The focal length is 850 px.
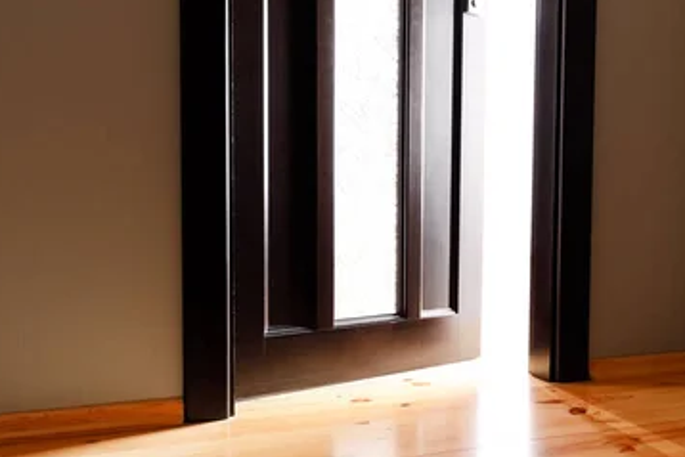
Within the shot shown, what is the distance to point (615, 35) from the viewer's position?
6.99ft

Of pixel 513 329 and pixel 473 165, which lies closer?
pixel 473 165

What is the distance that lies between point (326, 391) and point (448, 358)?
0.42 metres

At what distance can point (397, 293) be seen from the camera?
219cm

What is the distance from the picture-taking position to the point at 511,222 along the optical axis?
345cm

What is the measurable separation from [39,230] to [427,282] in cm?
99

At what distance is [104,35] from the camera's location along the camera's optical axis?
1.67 m

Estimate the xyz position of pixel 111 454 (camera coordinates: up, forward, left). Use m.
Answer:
(-0.41, 1.56, 0.42)

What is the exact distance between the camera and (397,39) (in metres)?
2.16

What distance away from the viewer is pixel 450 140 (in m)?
2.25

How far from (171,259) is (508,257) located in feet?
6.61

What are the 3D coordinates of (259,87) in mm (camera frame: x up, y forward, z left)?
(314, 1906, 183)

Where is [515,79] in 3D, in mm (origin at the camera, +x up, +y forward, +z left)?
(613, 3459, -713)

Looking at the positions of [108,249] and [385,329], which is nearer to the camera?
[108,249]

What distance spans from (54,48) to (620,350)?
5.04ft

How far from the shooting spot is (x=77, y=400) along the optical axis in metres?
1.69

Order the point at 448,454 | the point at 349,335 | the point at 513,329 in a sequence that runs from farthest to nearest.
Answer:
the point at 513,329, the point at 349,335, the point at 448,454

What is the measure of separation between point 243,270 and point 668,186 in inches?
44.9

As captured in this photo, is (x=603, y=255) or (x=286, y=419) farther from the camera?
(x=603, y=255)

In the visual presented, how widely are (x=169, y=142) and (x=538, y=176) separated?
3.13 ft

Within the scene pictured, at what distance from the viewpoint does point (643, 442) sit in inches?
62.3

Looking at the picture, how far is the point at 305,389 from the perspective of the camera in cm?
202

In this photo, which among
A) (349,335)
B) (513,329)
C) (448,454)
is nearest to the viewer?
(448,454)
